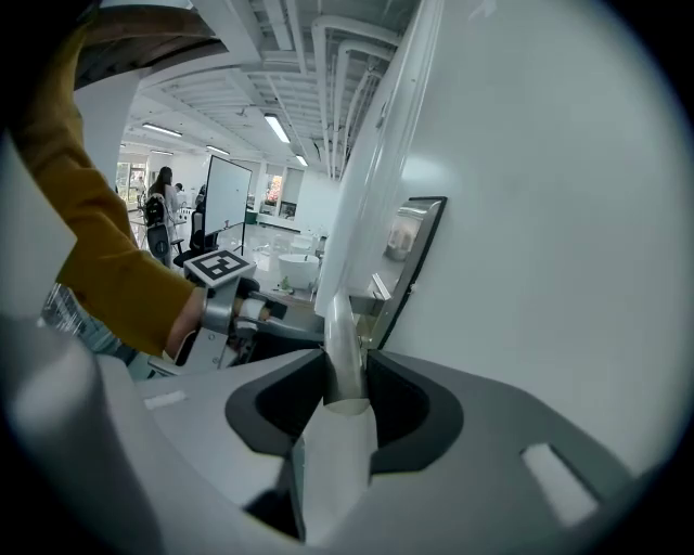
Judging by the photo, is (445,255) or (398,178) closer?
(445,255)

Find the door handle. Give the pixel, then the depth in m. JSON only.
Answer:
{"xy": [343, 336], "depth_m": 0.106}

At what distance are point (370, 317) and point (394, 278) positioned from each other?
0.171ft

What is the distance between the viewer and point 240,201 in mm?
2079

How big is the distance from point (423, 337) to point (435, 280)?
1.71 inches

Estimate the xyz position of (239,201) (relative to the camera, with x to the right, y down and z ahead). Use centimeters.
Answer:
(-159.6, -107.7, 203.8)

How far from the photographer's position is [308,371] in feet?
0.259

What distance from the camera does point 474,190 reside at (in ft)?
0.282

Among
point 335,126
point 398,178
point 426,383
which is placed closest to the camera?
point 426,383

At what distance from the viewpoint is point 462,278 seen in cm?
8.8

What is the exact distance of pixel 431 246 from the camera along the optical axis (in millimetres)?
128

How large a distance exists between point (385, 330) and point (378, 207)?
20.0cm

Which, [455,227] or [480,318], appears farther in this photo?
[455,227]

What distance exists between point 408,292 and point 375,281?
0.181 feet

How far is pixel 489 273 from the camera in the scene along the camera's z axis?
0.070 m

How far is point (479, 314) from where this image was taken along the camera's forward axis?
0.071 meters

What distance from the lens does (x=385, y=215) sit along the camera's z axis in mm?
240

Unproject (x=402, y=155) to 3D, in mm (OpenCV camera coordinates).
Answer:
(85, -183, 214)
